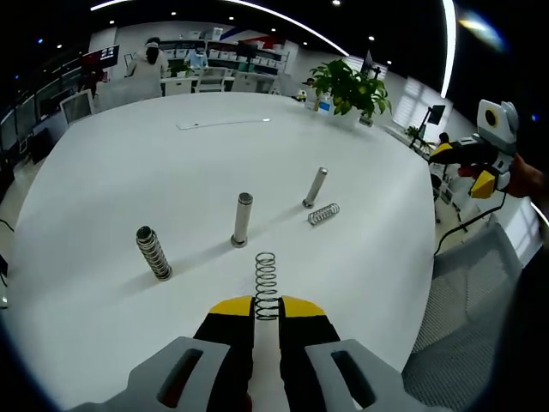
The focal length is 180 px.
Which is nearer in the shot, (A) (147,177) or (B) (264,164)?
(A) (147,177)

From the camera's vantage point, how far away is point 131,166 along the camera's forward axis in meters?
0.229

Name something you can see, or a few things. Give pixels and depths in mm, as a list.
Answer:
- spring [267,284]: 155 mm

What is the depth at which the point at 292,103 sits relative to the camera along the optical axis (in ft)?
3.185

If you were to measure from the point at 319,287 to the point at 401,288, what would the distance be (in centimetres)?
12.4

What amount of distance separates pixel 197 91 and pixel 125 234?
2.956 m

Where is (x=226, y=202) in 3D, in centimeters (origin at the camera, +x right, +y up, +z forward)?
(-5.5, 1.4, 21.8)

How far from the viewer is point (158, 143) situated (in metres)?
0.297

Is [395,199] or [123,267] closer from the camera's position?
[123,267]

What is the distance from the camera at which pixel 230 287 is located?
0.476 ft

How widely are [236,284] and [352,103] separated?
2.676 feet

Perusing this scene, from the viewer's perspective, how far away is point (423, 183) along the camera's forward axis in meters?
0.553

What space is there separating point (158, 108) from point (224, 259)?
0.664 m

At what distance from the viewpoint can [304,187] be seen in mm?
280

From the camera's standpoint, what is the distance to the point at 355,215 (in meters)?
0.258

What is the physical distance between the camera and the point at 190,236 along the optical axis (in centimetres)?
17.2

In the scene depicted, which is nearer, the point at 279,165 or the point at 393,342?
the point at 393,342

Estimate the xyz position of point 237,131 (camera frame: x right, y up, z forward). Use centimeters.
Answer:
(-8.0, 19.8, 39.8)
